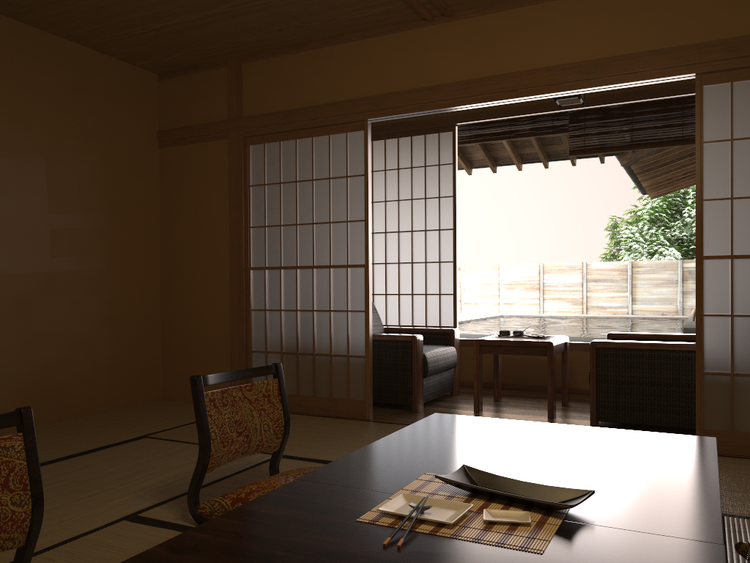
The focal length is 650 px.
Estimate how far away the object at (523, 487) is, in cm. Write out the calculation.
Edges: (436, 475), (580, 503)
Actual size ≈ 34.5 cm
Size in pixels = √((580 - 436)² + (503 - 475)²) = 147 px
Depth = focal length × actual size / size in pixels = 650 × 34.5 / 147 = 152.6 cm
